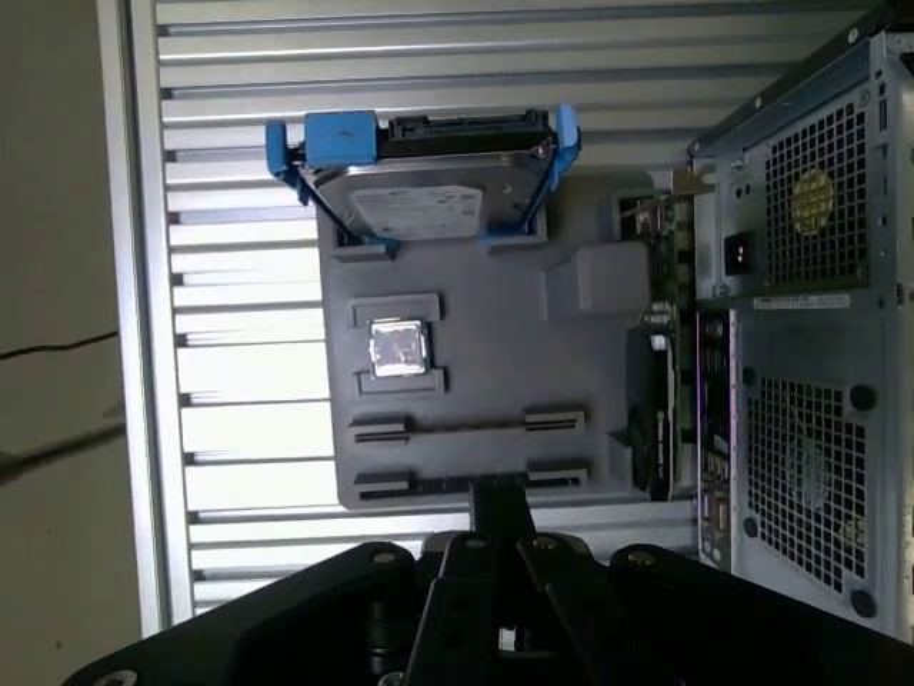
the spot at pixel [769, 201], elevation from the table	65 mm
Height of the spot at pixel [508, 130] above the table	155 mm
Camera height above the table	368 mm
